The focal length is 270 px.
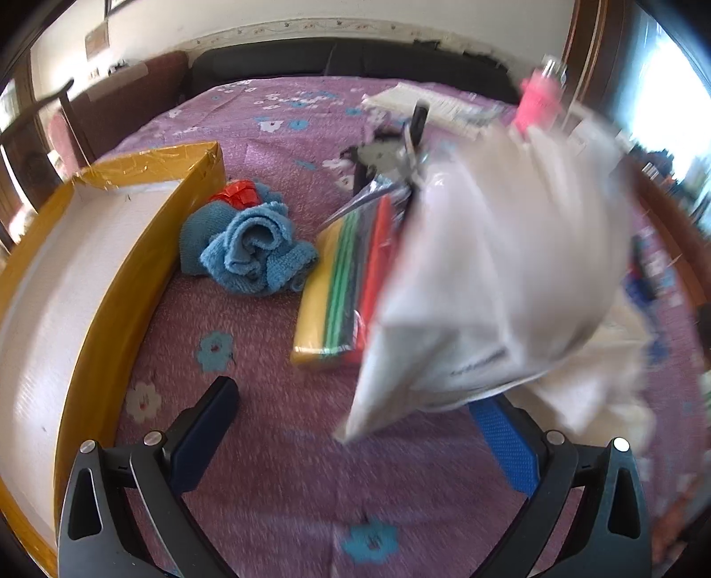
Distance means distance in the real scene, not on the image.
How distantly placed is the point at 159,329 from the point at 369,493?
0.447 feet

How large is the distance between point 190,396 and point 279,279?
0.07 m

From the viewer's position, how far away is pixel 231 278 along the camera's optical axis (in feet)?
0.39

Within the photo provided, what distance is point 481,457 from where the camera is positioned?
0.10 m

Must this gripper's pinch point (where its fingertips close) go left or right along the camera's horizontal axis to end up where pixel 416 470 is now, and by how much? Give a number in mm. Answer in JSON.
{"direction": "right", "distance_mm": 27}

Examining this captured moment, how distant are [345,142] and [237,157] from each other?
0.363ft

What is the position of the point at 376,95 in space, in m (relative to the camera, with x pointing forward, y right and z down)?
(0.377, 0.038, -0.352)

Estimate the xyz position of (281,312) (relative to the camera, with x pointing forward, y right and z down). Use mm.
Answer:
(140, -38, 7)

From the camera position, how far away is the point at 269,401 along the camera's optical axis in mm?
113

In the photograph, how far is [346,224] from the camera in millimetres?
135

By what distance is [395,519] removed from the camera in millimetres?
86

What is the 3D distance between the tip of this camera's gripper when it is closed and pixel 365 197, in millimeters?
90

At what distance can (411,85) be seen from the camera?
44.1 centimetres

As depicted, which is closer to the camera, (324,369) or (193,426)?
(193,426)

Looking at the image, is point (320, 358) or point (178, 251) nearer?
point (320, 358)

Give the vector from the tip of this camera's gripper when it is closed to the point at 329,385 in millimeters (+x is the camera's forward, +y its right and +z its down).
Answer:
(-11, -11, 4)

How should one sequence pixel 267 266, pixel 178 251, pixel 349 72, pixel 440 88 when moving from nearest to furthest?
pixel 267 266, pixel 178 251, pixel 440 88, pixel 349 72

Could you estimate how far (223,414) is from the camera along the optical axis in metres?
0.09

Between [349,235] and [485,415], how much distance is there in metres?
0.10

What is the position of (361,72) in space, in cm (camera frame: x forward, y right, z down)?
(100.2, 3.3, -111.6)

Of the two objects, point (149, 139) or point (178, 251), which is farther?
point (149, 139)

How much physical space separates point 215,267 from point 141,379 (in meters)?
0.07

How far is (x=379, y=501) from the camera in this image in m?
0.09

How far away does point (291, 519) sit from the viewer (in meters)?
0.08

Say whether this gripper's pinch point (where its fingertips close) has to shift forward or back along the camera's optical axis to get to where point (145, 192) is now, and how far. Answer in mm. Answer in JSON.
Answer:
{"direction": "forward", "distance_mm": 61}

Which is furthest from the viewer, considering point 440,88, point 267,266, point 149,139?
point 440,88

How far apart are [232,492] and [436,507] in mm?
88
